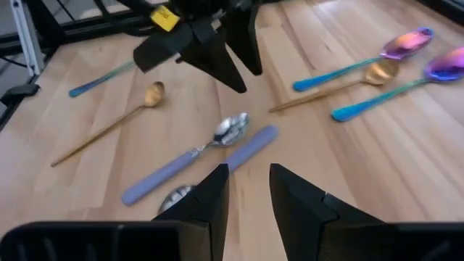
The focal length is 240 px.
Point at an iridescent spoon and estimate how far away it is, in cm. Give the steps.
Pixel: (404, 46)
Edge pixels: (302, 91), (433, 33)
Apparent size = sqrt((433 - 302)^2 + (91 - 33)^2) = 143 px
Physical size ≈ 19.1 cm
Depth = focal length * physical size / apparent size = 240 * 19.1 / 143 = 32.1 cm
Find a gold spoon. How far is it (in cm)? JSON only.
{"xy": [155, 90], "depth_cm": 33.7}
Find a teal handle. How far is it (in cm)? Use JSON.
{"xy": [346, 112], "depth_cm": 28.3}
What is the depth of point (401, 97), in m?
0.290
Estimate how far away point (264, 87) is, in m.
0.336
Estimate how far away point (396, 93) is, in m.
0.293
